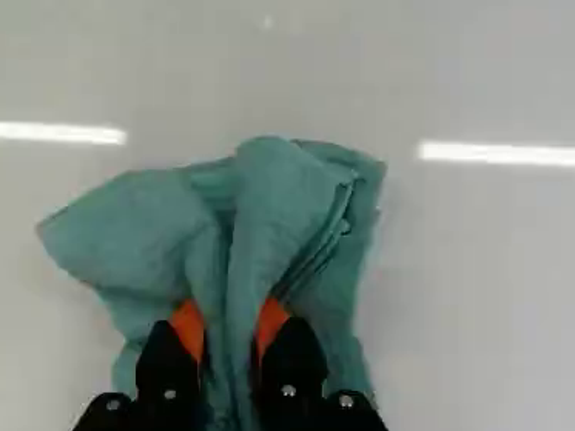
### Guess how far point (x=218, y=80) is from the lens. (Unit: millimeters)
That's 229 millimeters.

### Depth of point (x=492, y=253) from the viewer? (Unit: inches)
Close to 8.6 inches.

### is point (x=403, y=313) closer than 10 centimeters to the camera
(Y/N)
N.

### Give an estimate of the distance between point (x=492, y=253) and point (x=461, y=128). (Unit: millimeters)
Around 73 millimeters, point to point.

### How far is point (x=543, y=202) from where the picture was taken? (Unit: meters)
It's roughly 0.227 meters from the lens.

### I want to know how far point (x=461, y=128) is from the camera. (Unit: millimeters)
Looks like 234 millimeters.

